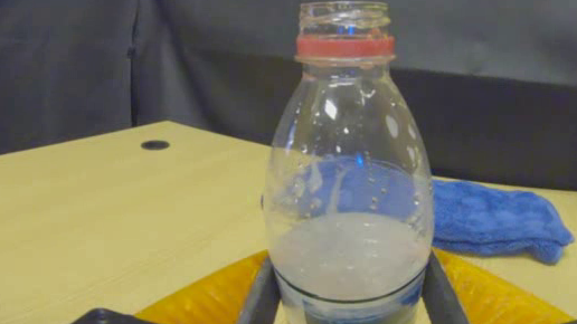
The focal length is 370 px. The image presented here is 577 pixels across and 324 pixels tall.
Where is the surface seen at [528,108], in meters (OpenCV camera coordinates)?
(0.291, -0.063, 0.363)

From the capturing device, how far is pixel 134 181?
0.457 metres

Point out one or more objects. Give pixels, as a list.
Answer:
- water bottle (349, 211)

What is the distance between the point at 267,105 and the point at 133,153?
10.11 inches

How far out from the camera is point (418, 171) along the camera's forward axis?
104 mm

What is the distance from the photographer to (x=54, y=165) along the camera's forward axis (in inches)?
19.08

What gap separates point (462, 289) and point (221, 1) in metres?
0.695

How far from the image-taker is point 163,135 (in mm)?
680

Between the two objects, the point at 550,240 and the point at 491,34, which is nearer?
the point at 550,240

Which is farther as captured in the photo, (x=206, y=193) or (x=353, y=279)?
(x=206, y=193)

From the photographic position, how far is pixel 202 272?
0.927 feet

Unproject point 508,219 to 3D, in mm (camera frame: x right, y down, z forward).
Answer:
(207, 73, 300)

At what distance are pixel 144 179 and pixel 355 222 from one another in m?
0.425

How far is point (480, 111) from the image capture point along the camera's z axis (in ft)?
1.330

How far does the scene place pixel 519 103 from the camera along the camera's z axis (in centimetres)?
36.8

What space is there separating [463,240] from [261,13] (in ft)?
1.702

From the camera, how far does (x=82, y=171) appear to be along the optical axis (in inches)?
18.73

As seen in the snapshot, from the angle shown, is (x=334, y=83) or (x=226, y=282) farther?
(x=226, y=282)
